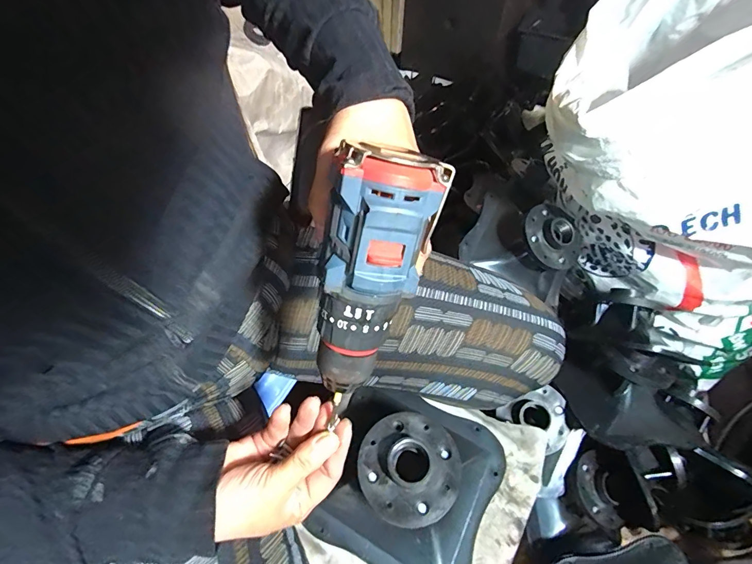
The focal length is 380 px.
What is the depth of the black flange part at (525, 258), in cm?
55.1
